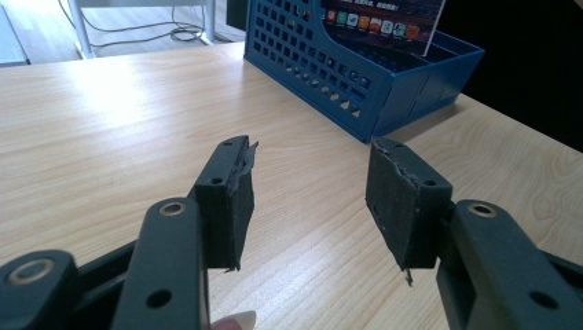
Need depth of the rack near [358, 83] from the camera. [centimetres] 33.4 cm
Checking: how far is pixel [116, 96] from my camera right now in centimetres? 33.5 cm
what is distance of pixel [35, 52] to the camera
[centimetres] 153.5 cm
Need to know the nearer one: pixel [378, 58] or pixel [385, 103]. pixel [385, 103]
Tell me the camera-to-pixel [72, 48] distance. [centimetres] 163.9 cm
